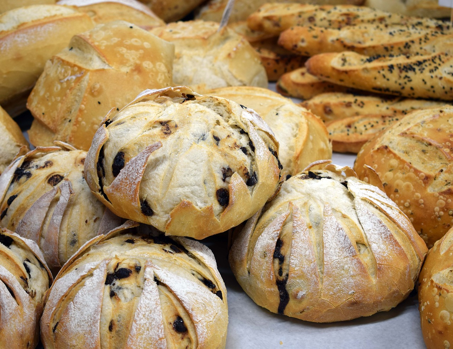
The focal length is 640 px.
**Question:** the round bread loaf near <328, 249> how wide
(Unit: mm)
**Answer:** 165 mm wide.

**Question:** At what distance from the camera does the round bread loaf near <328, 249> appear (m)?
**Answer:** I'd say 0.528 m.

